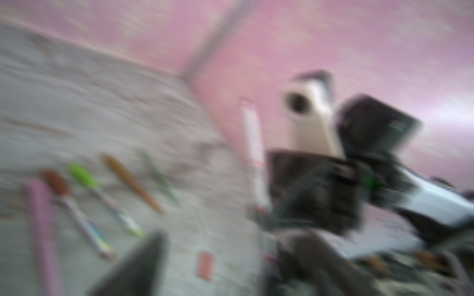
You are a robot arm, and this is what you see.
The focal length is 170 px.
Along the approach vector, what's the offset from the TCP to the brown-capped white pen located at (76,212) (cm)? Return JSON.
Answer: {"value_cm": 10.0}
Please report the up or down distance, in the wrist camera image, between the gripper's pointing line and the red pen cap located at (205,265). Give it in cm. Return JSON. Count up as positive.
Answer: {"up_cm": -24.9}
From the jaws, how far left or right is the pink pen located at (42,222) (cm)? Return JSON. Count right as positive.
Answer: {"right_cm": -22.7}
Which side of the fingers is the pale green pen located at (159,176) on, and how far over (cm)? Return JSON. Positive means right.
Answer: {"right_cm": -16.2}
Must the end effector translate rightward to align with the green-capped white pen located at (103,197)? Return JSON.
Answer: {"value": false}
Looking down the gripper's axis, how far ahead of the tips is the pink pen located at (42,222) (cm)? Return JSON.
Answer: {"value_cm": 7.4}
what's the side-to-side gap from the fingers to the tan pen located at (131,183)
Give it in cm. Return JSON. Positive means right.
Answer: {"right_cm": -18.8}
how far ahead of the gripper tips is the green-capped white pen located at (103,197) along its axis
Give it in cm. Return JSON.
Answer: {"value_cm": 13.4}
